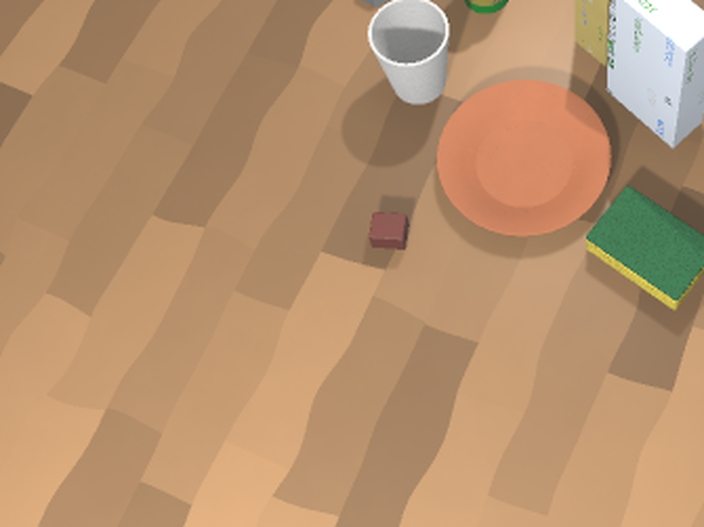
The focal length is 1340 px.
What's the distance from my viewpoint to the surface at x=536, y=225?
approx. 1.23 m
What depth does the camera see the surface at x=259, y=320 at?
approx. 1.26 m
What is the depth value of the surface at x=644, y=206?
approx. 1.21 m
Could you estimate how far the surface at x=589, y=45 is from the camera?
approx. 1.29 m
